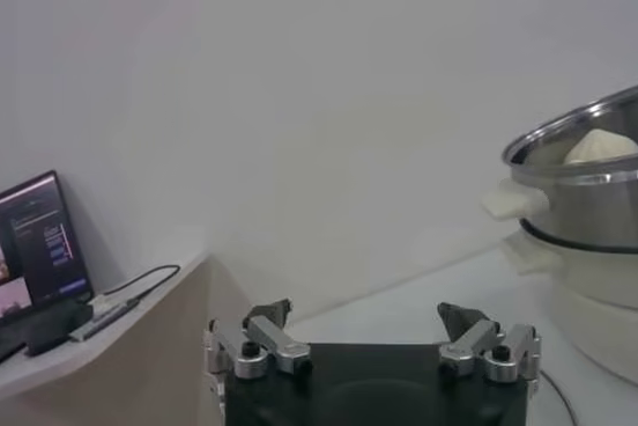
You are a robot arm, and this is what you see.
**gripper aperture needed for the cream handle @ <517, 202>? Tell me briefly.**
The cream handle @ <517, 202>: about 5.9 centimetres.

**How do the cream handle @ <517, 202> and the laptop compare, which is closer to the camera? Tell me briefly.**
The cream handle.

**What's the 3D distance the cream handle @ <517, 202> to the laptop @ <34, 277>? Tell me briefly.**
Best guess: 83.7 centimetres.

